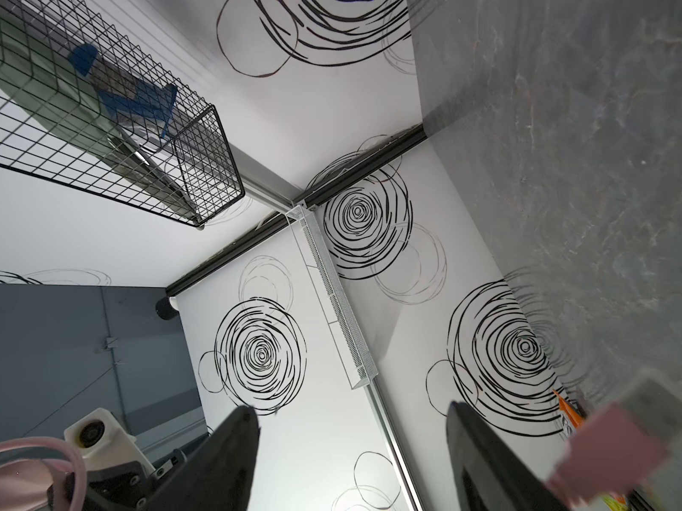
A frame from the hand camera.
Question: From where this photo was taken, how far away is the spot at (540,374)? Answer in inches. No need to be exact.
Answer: about 24 in

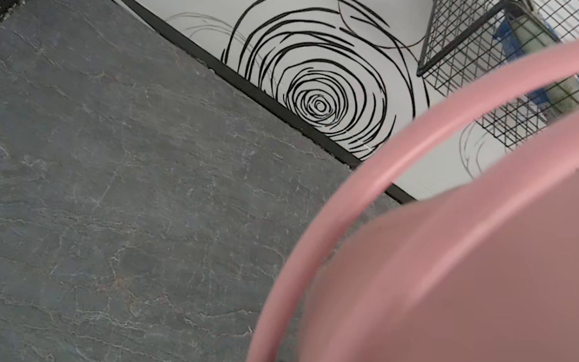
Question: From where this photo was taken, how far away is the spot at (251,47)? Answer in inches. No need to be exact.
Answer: about 24 in

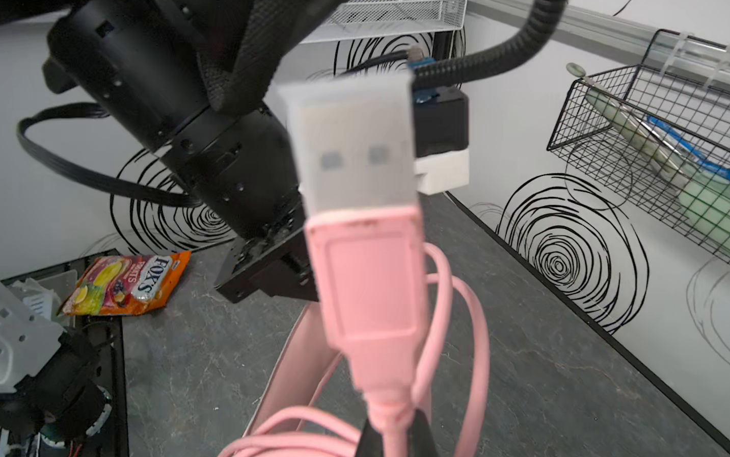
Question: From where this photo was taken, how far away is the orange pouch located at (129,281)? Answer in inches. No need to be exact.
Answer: about 24 in

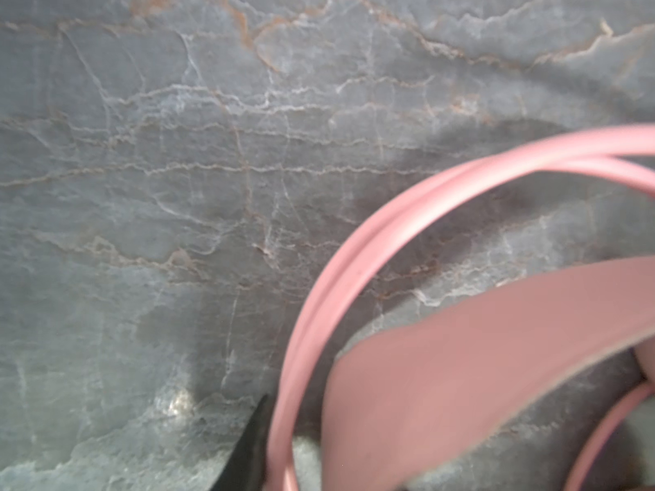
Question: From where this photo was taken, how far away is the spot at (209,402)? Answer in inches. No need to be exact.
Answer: about 4 in

